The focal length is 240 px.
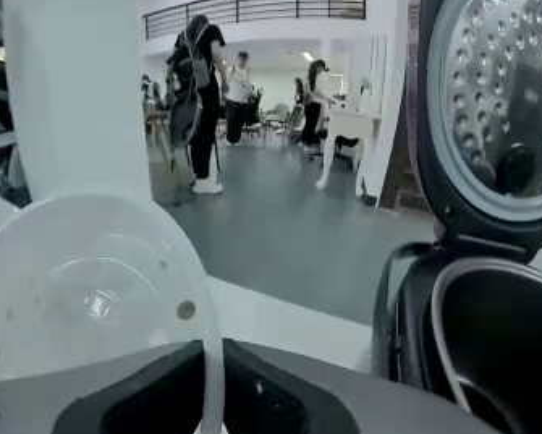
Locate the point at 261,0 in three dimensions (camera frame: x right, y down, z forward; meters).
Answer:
(0.032, -4.694, 4.363)

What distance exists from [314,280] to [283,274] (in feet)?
0.56

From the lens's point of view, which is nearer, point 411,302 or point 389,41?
point 411,302

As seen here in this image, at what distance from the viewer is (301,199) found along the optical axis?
221.2cm

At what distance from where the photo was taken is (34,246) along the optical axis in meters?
0.12

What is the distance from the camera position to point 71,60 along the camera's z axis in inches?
12.63

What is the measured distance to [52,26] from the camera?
26.2cm

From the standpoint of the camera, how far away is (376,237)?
179.0 centimetres

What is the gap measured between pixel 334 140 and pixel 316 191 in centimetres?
52.5

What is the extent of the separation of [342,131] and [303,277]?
5.021ft

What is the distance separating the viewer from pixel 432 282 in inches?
6.92

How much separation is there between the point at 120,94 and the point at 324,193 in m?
2.11

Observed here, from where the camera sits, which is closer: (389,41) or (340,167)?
(389,41)

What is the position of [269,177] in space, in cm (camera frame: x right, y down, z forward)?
(-1.1, -43.1, 265.5)

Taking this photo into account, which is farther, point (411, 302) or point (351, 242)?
point (351, 242)

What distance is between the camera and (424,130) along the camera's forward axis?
0.586 feet

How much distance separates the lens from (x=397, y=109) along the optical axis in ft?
6.00
